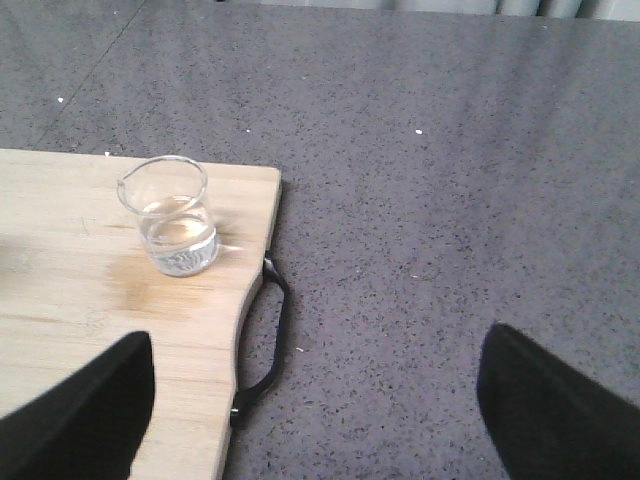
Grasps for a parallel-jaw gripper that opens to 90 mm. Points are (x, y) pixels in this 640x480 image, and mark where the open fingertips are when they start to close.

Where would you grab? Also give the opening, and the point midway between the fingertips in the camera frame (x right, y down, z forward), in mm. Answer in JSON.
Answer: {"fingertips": [[112, 235], [230, 202]], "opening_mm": 71, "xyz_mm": [-91, -7, 298]}

